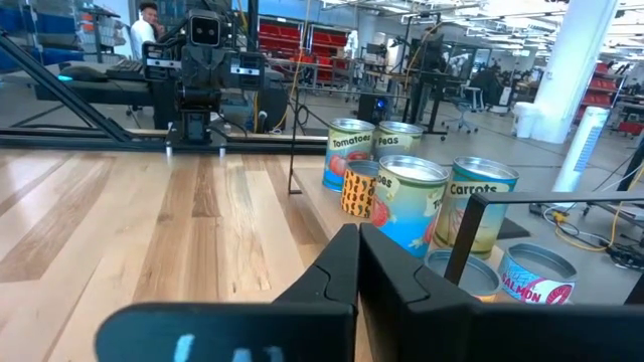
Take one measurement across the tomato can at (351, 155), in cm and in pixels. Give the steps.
True size ≈ 6.3 cm
Edge pixels: (326, 152), (368, 158)
Apparent size = √((368 − 326)² + (158 − 152)²) = 42 px
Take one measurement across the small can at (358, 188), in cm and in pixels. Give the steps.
True size ≈ 7.9 cm
Edge pixels: (353, 215), (364, 160)
Apparent size = √((364 − 353)² + (215 − 160)²) = 56 px
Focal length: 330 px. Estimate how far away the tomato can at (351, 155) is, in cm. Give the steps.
Depth = focal length × true size ÷ apparent size = 330 × 6.3 ÷ 42 = 49.5 cm
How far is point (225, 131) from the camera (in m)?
0.825
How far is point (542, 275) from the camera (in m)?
0.302
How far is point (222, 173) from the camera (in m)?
0.621
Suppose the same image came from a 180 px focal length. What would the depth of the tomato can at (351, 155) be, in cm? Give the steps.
Depth = focal length × true size ÷ apparent size = 180 × 6.3 ÷ 42 = 27.0 cm
